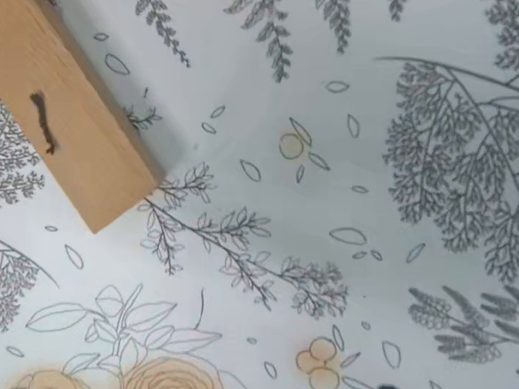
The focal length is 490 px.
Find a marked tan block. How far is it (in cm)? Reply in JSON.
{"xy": [2, 18], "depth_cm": 13.9}
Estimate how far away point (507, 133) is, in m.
0.148
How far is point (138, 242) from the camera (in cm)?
15.8
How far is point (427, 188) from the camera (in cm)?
15.1
